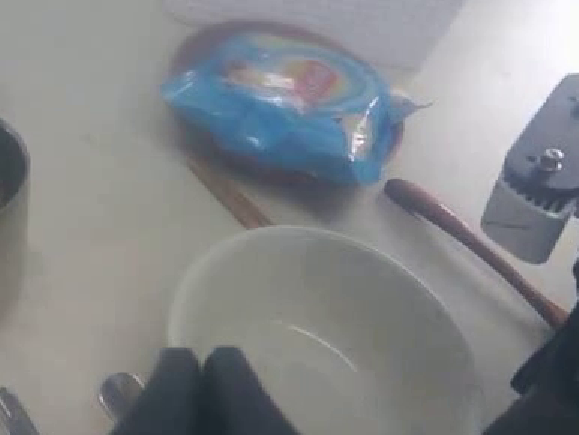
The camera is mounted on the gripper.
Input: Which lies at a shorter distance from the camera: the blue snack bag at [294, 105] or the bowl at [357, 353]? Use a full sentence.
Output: Looking at the blue snack bag at [294, 105] and the bowl at [357, 353], the camera sits closer to the bowl.
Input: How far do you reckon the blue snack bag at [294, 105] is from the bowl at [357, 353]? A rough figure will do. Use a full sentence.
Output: distance from the blue snack bag at [294, 105] to the bowl at [357, 353] is roughly 15 centimetres
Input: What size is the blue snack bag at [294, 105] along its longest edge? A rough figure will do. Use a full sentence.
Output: The estimate for the length of the blue snack bag at [294, 105] is 13 centimetres.
